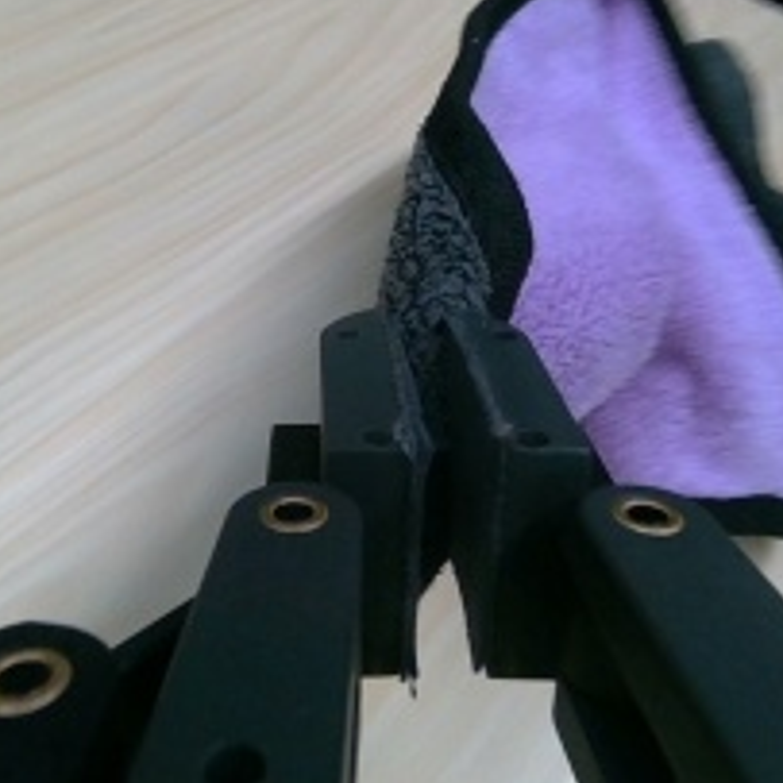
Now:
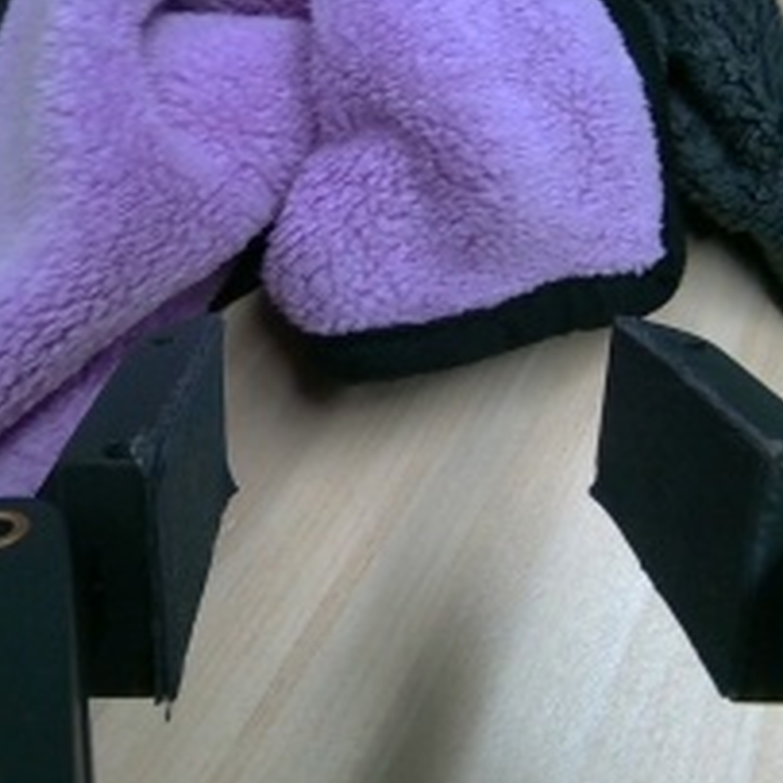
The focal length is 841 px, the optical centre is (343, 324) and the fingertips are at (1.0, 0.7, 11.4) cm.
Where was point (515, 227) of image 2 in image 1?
[747, 450]
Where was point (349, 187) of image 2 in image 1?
[647, 396]
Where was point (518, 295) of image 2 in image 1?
[740, 496]
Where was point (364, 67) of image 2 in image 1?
[681, 322]
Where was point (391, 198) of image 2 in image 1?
[673, 410]
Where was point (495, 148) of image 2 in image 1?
[750, 396]
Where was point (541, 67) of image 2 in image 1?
[780, 352]
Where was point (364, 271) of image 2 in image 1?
[649, 453]
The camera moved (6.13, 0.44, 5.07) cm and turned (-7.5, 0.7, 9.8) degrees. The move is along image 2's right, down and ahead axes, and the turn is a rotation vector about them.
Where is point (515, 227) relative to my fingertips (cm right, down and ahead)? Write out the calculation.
In image 1: (747, 450)
Lens distortion: small
With the camera's turn undone = (747, 450) rotated by (7.5, -0.7, -9.8) degrees = (738, 270)
Parallax in x = 738 − 515 = 223 px
Pixels from centre = 738 − 343 = 395 px
Depth = (focal length × move right − pixels from centre × move ahead) ÷ parallax = (841 × 6.13 − 395 × 5.07) ÷ 223 = (5155.33 − 2002.65) ÷ 223 = 3152.68 ÷ 223 = 14.1 cm
Right of the camera = (x − centre x) × depth ÷ focal length = (515 − 343) × 14.1 ÷ 841 = 2.9 cm
Down from the camera = (y − centre y) × depth ÷ focal length = (227 − 324) × 14.1 ÷ 841 = -1.6 cm
Offset = (right, down, depth) − fingertips = (2.9, -1.6, 14.1) − (1.0, 0.7, 11.4) = (1.9, -2.3, 2.7) cm
Between the fingers? no
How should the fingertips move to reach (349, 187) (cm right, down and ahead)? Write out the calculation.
In image 1: (647, 396)
Lens distortion: small
With the camera's turn undone = (647, 396) rotated by (7.5, -0.7, -9.8) degrees = (634, 234)
Parallax in x = 634 − 349 = 285 px
Pixels from centre = 634 − 343 = 291 px
Depth = (focal length × move right − pixels from centre × move ahead) ÷ parallax = (841 × 6.13 − 291 × 5.07) ÷ 285 = (5155.33 − 1475.37) ÷ 285 = 3679.96 ÷ 285 = 12.9 cm
Right of the camera = (x − centre x) × depth ÷ focal length = (349 − 343) × 12.9 ÷ 841 = 0.1 cm
Down from the camera = (y − centre y) × depth ÷ focal length = (187 − 324) × 12.9 ÷ 841 = -2.1 cm
Offset = (right, down, depth) − fingertips = (0.1, -2.1, 12.9) − (1.0, 0.7, 11.4) = (-0.9, -2.8, 1.5) cm
Between the fingers? no
